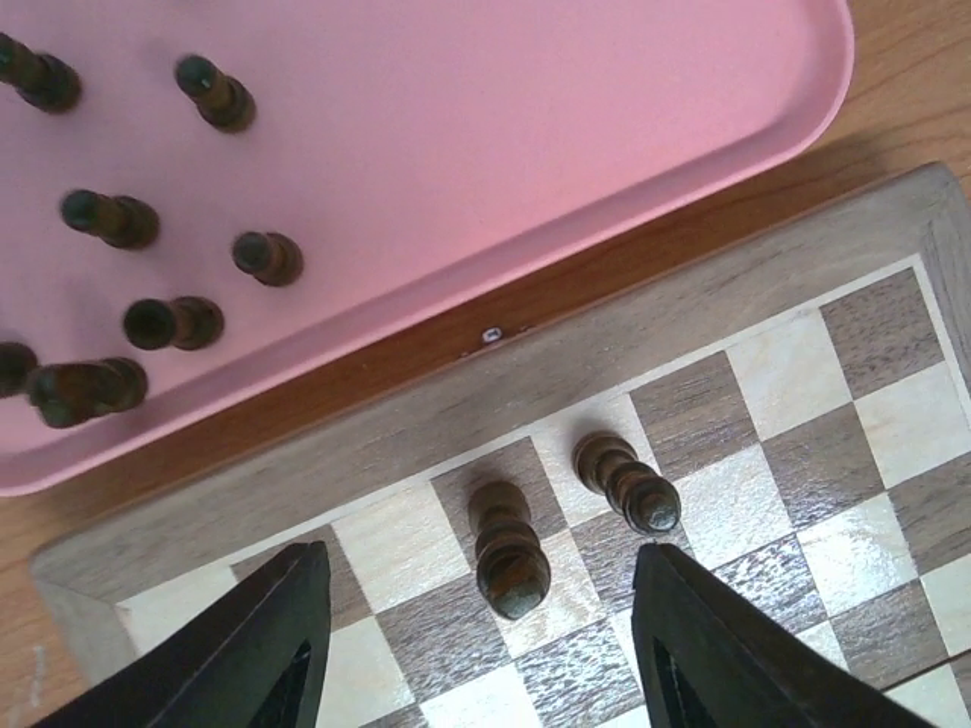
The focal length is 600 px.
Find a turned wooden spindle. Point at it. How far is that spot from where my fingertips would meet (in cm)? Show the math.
Where the fingertips would meet: at (484, 580), depth ≈ 9.5 cm
Turned wooden spindle: at (609, 466), depth ≈ 15.0 cm
Ahead = object depth − fingertip depth = 15.0 − 9.5 = 5.5 cm
Right of the fingertips ≈ 3.2 cm
Down from the fingertips ≈ -0.9 cm
Total distance = √(ahead² + right² + down²) = √(5.5² + 3.2² + (-0.9)²) = 6.4 cm
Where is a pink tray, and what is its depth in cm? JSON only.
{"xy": [440, 147], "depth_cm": 18.2}
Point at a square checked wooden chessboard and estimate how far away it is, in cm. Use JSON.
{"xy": [810, 436], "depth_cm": 17.4}
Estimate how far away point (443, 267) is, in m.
0.18
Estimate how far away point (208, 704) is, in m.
0.06
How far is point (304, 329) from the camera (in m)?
0.18
